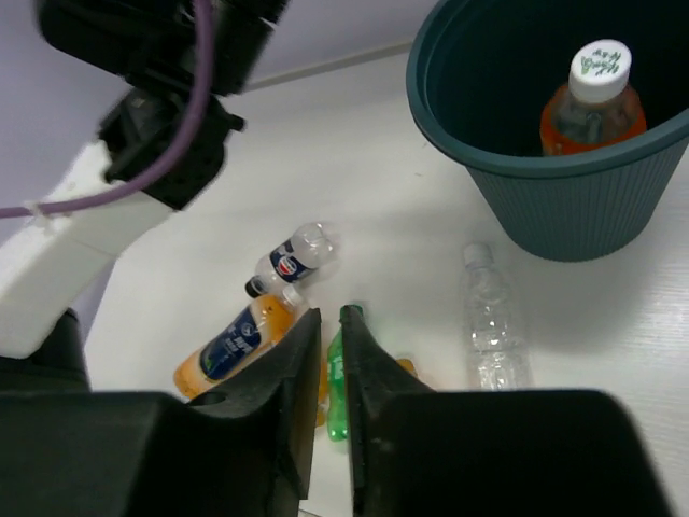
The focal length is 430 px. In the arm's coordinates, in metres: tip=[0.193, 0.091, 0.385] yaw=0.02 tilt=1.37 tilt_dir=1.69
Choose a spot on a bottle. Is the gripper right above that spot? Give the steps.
Bottle: at (594, 112)
Where the gripper would land: (508, 422)
Error right in the image ≈ 0.125 m
Error up in the image ≈ 0.176 m
Image right, in the arm's axes = (cos(yaw), sin(yaw)) = (cos(0.02), sin(0.02)) = (1.000, 0.020)
Image up, in the arm's axes = (-sin(yaw), cos(yaw)) = (-0.020, 1.000)
Move = error right * image right + error up * image up = 0.125 * (1.000, 0.020) + 0.176 * (-0.020, 1.000) = (0.121, 0.178) m
Goal = tip + move = (0.193, 0.091) + (0.121, 0.178) = (0.314, 0.269) m
Distance to move = sqrt(0.121^2 + 0.178^2) = 0.215 m
Lined up (within 0.02 m)? 0.215 >= 0.02, so no
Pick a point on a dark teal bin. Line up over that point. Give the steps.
Dark teal bin: at (489, 59)
Where the gripper would land: (508, 422)
Error right in the image ≈ 0.066 m, after correcting for the viewing angle (in raw pixels, the point is left of the landing spot)
Error up in the image ≈ 0.303 m
Image right, in the arm's axes = (cos(yaw), sin(yaw)) = (cos(0.02), sin(0.02)) = (1.000, 0.020)
Image up, in the arm's axes = (-sin(yaw), cos(yaw)) = (-0.020, 1.000)
Move = error right * image right + error up * image up = 0.066 * (1.000, 0.020) + 0.303 * (-0.020, 1.000) = (0.060, 0.304) m
Goal = tip + move = (0.193, 0.091) + (0.060, 0.304) = (0.253, 0.395) m
Distance to move = sqrt(0.060^2 + 0.304^2) = 0.310 m
Lined up before the move (within 0.02 m)? 0.310 >= 0.02, so no
